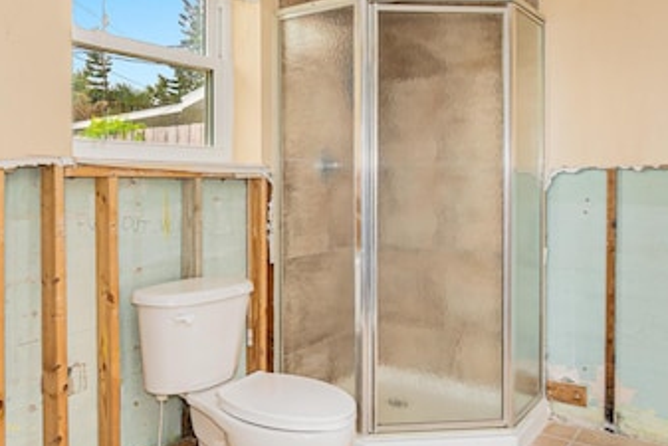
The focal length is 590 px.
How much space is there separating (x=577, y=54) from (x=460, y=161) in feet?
2.65

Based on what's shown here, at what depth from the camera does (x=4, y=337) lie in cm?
169

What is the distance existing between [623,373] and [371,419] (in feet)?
3.84

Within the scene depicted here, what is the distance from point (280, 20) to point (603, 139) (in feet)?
5.09

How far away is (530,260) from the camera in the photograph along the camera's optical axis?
2783mm

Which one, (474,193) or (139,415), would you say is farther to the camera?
(474,193)

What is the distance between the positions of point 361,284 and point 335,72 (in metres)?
0.91

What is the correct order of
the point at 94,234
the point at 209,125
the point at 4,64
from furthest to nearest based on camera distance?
the point at 209,125 → the point at 94,234 → the point at 4,64

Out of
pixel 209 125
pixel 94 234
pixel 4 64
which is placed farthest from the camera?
pixel 209 125

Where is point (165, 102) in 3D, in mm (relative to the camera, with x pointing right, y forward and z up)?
(-676, 2275, 483)

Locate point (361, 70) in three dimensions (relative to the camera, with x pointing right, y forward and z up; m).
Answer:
(0.10, 2.43, 0.63)

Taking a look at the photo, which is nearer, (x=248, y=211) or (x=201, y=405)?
(x=201, y=405)

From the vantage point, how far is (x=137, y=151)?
2149mm

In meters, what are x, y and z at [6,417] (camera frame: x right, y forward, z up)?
(-1.00, 1.74, -0.59)

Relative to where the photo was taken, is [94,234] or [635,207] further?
[635,207]

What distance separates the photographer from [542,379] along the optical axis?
9.72ft

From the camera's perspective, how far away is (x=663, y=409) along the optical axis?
2.72 meters

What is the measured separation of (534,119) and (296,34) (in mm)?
1163

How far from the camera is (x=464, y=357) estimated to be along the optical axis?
263 centimetres

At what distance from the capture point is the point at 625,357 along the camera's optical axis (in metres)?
2.79

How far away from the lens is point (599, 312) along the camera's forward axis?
2.83 metres

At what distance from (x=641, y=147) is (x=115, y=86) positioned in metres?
2.22

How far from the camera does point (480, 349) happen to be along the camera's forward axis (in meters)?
2.62
